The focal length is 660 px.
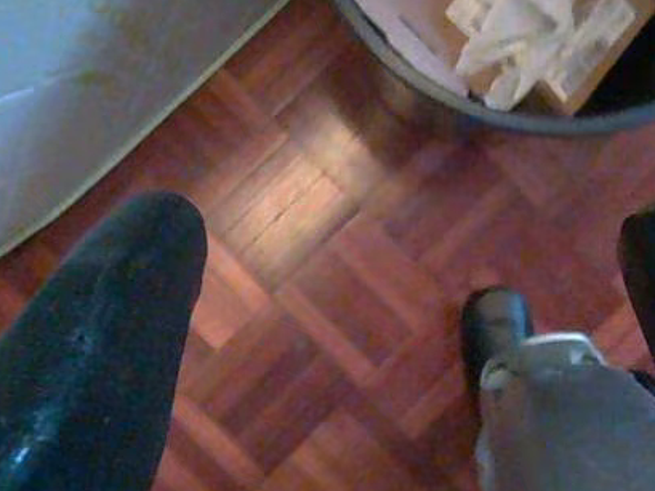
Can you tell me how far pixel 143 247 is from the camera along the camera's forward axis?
3.19 inches

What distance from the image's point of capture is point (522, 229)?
0.62 meters

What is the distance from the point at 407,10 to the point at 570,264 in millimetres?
315

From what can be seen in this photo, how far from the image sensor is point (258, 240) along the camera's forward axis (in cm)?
63.0

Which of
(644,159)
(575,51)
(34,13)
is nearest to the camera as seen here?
(34,13)

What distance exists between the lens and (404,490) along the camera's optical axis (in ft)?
2.06

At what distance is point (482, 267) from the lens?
0.62m

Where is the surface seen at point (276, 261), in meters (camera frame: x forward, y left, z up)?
(0.630, 0.050, -0.015)

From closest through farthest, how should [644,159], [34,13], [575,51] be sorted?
[34,13]
[575,51]
[644,159]

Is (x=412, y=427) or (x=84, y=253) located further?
(x=412, y=427)

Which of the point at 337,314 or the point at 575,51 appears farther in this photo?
the point at 337,314

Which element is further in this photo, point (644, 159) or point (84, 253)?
point (644, 159)

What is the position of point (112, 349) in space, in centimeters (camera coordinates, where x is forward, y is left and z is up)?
(6.8, 2.2, -1.0)

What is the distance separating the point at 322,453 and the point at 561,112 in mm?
387

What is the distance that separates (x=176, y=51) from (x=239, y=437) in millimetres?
358

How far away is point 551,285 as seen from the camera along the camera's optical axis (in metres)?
0.62

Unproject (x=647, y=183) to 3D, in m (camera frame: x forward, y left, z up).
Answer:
(0.609, -0.311, 0.060)

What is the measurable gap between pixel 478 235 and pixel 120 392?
573mm

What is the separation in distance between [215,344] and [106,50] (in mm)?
304

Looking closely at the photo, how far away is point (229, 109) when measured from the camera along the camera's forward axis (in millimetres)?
627

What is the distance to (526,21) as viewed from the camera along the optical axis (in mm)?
437

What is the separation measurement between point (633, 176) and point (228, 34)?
0.40 metres

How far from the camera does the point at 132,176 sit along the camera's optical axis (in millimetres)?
631
